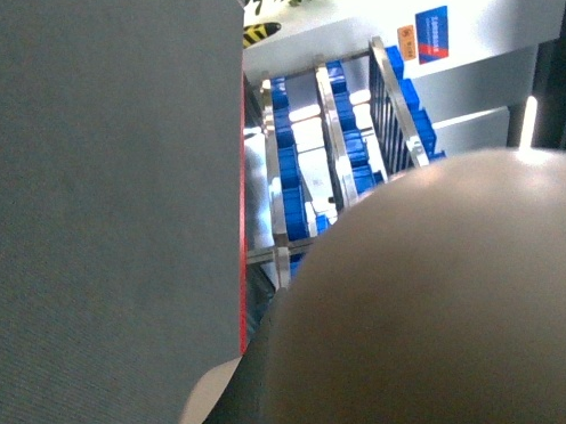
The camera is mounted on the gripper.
(1) which is nearer, the surface at 147,280 or the surface at 462,286
Solution: the surface at 462,286
(2) Okay, the surface at 16,76 versus the surface at 394,245: which one's closer to the camera?
Solution: the surface at 394,245
(3) Kindly provide the distance between the surface at 123,227 and the surface at 229,60. Report lengths in cm.
Solution: 64.0cm
(4) distance the surface at 16,76 and the surface at 355,369
Report lengths in cm.
Solution: 32.0cm
(5) For this image, is the surface at 229,60 less than 200cm away from the camera? Return a boolean.
Solution: true
